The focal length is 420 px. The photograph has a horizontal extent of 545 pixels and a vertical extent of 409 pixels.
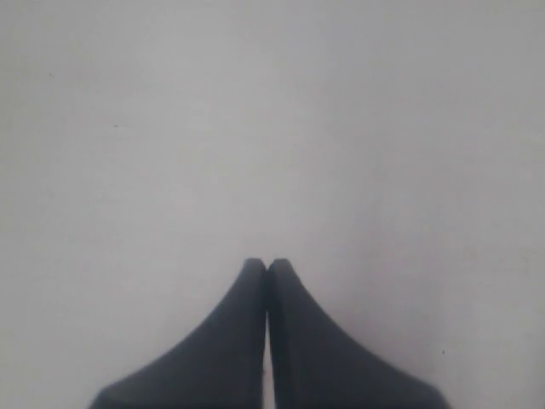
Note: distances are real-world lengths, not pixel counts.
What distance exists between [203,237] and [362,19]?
0.698 feet

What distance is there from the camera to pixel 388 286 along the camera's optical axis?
26.8 cm

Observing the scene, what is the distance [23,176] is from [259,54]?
0.660 ft

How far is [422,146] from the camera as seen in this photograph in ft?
0.978

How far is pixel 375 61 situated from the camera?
0.324 metres

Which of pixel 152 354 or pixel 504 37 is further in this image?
pixel 504 37

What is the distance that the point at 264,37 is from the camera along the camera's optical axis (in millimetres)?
340

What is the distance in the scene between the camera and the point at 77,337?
27.4 centimetres

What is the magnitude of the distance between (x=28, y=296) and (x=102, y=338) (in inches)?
2.42

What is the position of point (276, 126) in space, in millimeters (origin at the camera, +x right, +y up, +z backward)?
(4, 44, -312)

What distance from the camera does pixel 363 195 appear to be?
28.9 centimetres

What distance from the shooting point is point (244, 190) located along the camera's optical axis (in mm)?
298

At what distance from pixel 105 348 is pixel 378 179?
0.212 metres

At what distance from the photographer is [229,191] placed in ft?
0.979

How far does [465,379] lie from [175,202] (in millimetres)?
214

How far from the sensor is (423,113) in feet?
1.005

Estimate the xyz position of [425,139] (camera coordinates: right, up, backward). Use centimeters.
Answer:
(11.0, 3.3, -30.0)

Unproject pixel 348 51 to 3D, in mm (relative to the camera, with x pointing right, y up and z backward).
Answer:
(61, 105, -329)

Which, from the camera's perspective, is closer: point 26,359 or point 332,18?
point 26,359

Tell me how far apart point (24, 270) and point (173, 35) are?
0.688ft

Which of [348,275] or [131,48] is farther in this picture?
[131,48]
